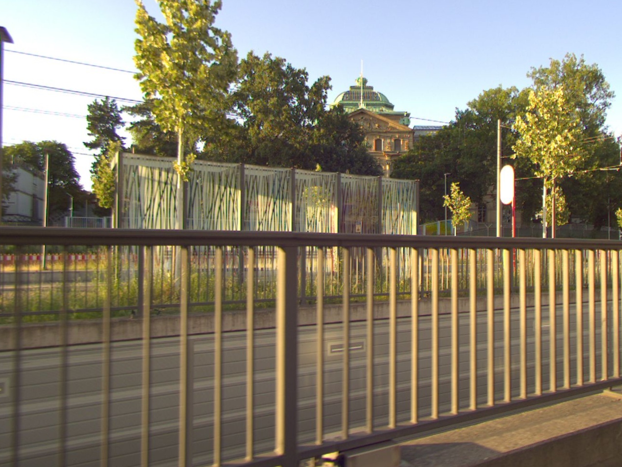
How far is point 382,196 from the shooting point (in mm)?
12043

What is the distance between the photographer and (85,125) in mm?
67748

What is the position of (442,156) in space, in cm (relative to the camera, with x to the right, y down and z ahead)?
(1650, -924, 5804)

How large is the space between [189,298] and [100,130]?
223ft

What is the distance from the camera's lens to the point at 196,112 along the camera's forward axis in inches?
334

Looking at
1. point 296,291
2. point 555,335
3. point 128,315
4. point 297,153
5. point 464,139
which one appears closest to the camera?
point 128,315

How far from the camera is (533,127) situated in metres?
12.3

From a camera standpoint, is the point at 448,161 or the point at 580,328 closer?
the point at 580,328

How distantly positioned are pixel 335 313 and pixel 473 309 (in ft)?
10.3

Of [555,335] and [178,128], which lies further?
[555,335]

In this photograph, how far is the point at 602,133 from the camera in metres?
61.1

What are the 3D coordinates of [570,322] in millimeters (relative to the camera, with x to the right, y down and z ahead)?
(6054, 1987, 10547)

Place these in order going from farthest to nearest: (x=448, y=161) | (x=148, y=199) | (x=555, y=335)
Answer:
1. (x=448, y=161)
2. (x=555, y=335)
3. (x=148, y=199)

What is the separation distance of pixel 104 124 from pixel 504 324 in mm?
69825

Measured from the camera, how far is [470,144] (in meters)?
53.9

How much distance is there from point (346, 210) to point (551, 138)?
6.16m

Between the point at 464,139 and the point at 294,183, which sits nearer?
the point at 294,183

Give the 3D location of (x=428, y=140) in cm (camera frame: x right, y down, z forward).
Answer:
(1550, -1183, 6134)

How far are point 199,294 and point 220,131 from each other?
2.95 m

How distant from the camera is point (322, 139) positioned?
163 ft

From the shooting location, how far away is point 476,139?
53592mm

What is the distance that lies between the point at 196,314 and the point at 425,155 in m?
57.7

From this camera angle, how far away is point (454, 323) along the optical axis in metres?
9.01
